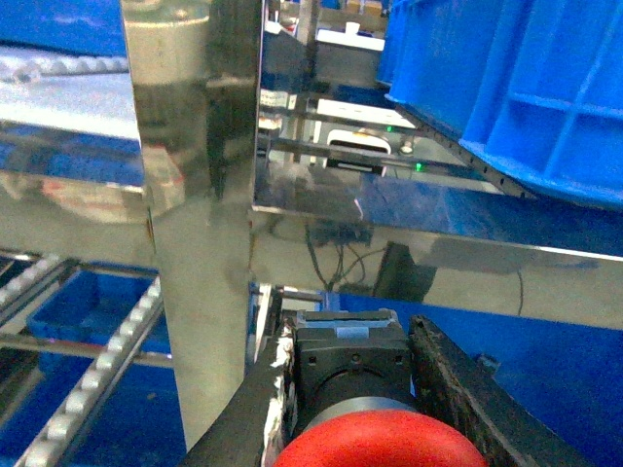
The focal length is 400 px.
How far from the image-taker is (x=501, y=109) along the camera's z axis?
0.170 meters

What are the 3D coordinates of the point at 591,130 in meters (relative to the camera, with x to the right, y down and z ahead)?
(0.089, -0.037, 0.128)

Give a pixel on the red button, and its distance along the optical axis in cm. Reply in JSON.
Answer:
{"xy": [382, 444], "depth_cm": 6.0}

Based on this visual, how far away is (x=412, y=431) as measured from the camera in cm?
6.2

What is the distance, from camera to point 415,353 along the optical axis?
0.300 ft

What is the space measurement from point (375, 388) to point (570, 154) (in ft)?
0.354

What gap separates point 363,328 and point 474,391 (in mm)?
30

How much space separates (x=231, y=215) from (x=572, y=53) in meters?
0.132

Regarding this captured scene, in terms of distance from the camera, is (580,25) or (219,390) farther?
(219,390)

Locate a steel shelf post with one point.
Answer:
[195, 195]

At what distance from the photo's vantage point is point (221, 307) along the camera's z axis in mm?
174

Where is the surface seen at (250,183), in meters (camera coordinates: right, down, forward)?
(-0.026, -0.022, 0.145)

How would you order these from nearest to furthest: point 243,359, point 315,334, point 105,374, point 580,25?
point 315,334 < point 580,25 < point 243,359 < point 105,374

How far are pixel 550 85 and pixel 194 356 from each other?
0.609 feet

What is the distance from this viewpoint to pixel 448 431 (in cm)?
6.4

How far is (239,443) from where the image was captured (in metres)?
0.061

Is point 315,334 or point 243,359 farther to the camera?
point 243,359

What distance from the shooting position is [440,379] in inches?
3.09

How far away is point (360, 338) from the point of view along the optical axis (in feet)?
0.297
